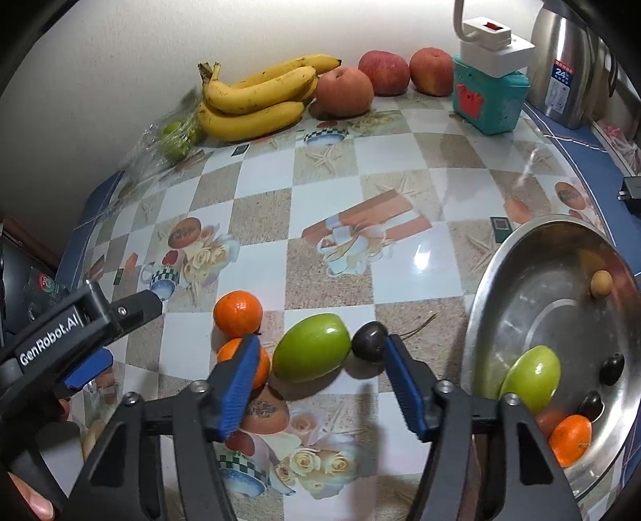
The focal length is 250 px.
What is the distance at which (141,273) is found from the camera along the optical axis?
249mm

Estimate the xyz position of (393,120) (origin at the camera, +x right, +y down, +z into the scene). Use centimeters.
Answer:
(9.0, -18.7, 24.4)

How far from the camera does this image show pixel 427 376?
0.079m

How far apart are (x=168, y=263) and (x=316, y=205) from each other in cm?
17.6

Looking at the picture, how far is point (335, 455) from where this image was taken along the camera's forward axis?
13.4cm

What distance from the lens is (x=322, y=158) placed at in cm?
23.9

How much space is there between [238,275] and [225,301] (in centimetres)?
4.7

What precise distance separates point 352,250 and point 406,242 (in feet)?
0.140

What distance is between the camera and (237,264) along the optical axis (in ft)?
0.698

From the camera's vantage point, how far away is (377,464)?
0.410 feet

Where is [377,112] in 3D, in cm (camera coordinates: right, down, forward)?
(7.5, -20.9, 25.8)

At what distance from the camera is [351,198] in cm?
20.9

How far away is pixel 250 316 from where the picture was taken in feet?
0.535

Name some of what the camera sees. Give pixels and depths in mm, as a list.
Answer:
- oval green fruit (312, 352): 136 mm
- checkered tablecloth (360, 168): 221 mm

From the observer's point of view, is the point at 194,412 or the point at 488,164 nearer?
the point at 194,412

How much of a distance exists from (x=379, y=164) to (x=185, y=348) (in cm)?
25.2

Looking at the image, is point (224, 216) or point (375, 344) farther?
point (224, 216)

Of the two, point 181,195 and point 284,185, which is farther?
point 181,195
